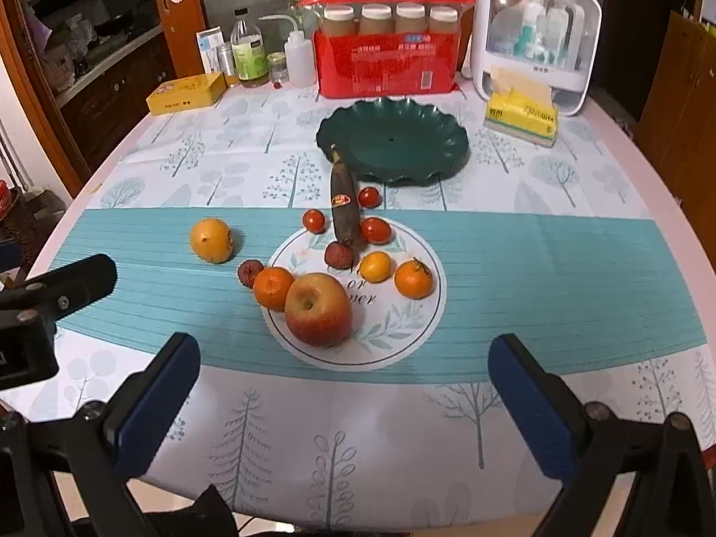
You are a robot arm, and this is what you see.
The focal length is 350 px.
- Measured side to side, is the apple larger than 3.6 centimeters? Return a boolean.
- True
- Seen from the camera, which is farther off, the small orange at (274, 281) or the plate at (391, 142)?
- The plate.
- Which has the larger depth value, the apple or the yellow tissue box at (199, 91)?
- The yellow tissue box.
